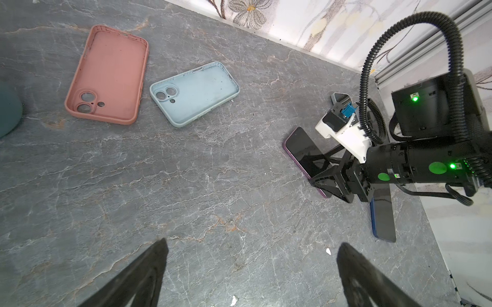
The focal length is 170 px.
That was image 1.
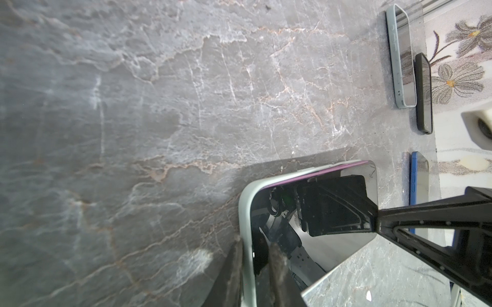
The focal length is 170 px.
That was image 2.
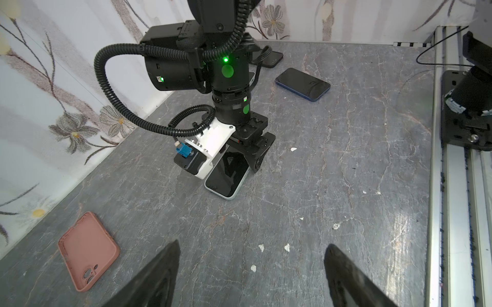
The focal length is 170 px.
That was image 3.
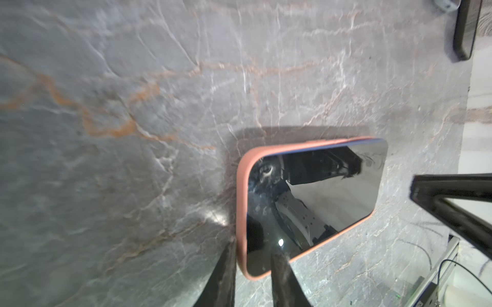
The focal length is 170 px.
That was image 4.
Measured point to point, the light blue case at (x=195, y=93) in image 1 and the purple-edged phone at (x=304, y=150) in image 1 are 241 mm apart.
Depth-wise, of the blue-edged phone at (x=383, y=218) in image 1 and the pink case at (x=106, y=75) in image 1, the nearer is the pink case.
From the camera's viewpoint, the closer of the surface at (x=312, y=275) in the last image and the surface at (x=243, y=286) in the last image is the surface at (x=243, y=286) in the last image.
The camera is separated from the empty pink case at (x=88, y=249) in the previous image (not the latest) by 338 mm.
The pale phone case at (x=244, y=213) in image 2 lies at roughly 96 mm from the camera.
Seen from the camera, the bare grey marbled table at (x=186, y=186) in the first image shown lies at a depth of 252 mm.
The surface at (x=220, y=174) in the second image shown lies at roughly 96 mm from the camera.
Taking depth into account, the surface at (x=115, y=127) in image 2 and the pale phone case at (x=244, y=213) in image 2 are 71 mm apart.
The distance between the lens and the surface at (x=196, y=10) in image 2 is 94 mm.
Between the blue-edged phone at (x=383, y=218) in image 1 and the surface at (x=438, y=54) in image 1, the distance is 567 mm.
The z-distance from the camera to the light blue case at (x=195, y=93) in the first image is 303 mm.
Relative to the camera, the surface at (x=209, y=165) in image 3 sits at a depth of 258 mm.
